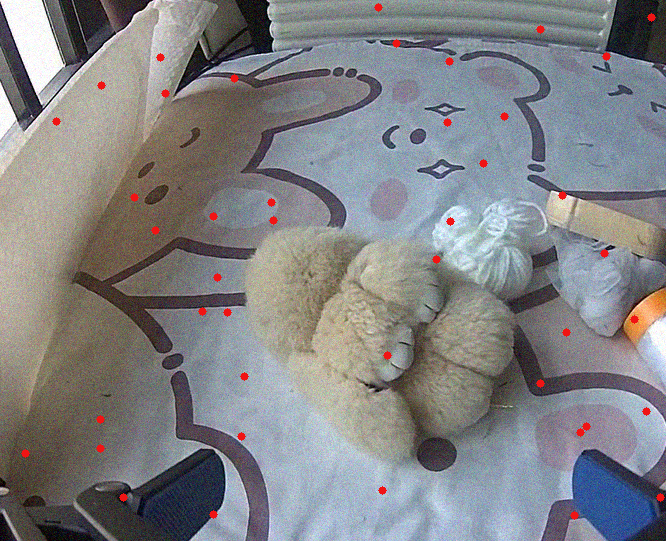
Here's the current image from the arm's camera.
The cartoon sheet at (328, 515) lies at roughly 0.252 m from the camera.
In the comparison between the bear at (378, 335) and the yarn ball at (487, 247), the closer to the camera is the bear.
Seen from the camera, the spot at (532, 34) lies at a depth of 0.570 m.
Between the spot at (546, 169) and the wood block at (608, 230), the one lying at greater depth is the spot at (546, 169).
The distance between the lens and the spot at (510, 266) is 0.308 m.
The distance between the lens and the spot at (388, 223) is 0.386 m.
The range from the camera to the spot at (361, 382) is 0.253 m.
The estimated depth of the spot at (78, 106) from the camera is 0.348 m.
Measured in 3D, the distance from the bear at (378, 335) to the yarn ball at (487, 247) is 0.107 m.
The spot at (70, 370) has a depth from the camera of 0.343 m.
